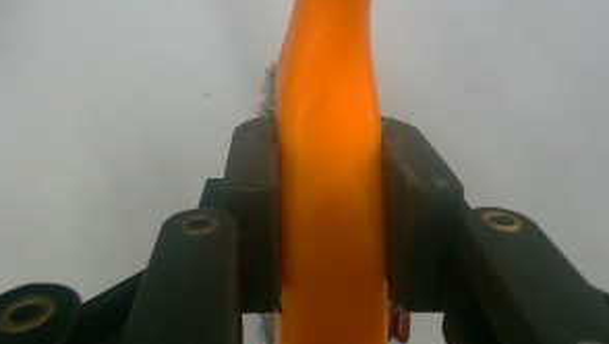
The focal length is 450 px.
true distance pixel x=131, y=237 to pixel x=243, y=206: 14.4 cm
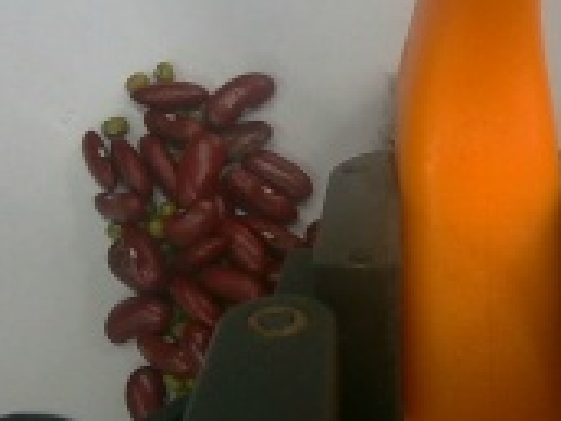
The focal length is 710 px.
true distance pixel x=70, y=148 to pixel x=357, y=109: 6.4 cm
